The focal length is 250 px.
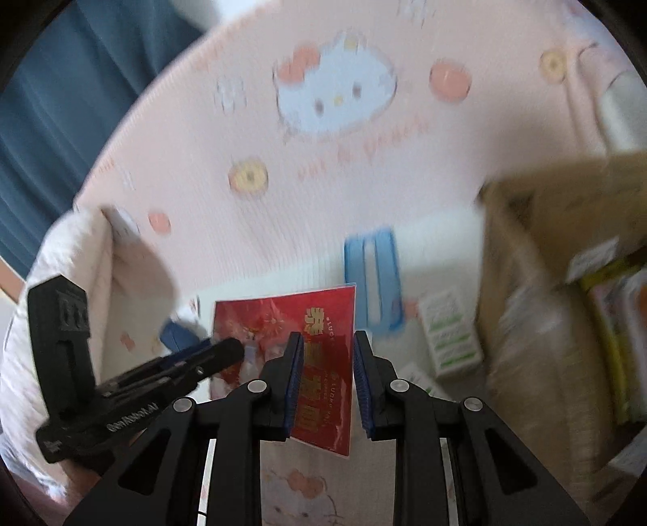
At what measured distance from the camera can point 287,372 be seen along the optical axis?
0.088 meters

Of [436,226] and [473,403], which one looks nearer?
[473,403]

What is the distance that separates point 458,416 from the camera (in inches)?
2.40

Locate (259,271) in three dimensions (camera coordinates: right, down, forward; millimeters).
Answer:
(-114, -1, 447)

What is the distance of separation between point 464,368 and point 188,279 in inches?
21.70

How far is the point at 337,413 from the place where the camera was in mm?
111

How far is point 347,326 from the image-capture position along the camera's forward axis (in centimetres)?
12.0

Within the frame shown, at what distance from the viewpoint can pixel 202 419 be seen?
2.49 inches

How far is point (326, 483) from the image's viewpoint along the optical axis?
0.693 ft

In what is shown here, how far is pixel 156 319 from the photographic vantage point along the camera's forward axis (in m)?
0.542

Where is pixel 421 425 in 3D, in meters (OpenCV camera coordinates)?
(0.027, 0.043, 0.056)

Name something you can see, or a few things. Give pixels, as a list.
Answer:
- open cardboard box [566,202]

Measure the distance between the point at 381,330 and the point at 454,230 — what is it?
0.181 m

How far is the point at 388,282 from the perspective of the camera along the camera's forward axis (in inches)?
12.55

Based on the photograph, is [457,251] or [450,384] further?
[457,251]

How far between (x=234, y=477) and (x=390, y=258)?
323mm

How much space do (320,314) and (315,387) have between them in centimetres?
3.9

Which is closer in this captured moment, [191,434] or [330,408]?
[191,434]
